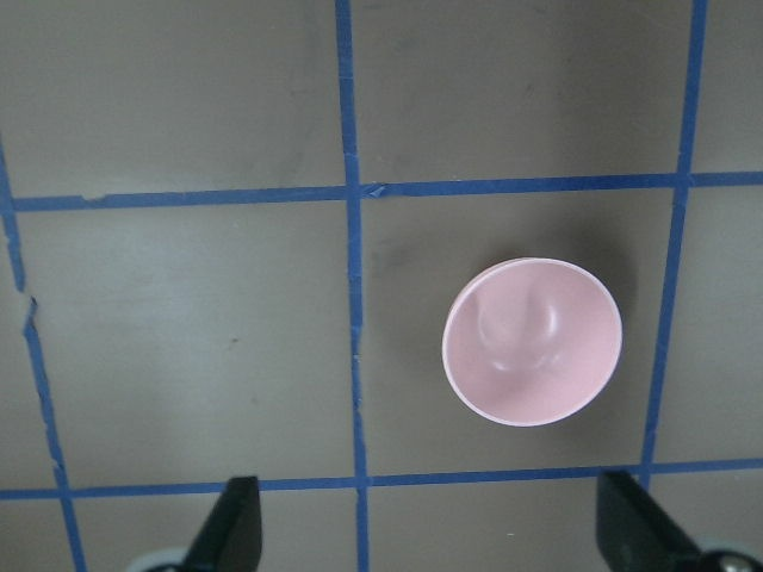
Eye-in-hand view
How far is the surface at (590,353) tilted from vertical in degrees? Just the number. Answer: 23
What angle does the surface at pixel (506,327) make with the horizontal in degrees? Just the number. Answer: 1
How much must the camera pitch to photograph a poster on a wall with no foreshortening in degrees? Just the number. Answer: 74
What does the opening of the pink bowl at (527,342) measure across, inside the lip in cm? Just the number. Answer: 11.4
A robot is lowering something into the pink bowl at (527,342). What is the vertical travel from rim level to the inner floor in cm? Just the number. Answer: 5.2
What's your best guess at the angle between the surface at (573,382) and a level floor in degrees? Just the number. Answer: 68
